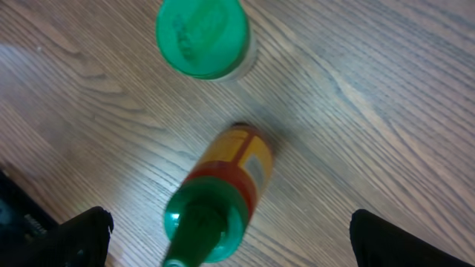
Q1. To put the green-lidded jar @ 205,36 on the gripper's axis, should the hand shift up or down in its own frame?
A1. up

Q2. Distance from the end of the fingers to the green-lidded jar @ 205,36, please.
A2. 126 millimeters

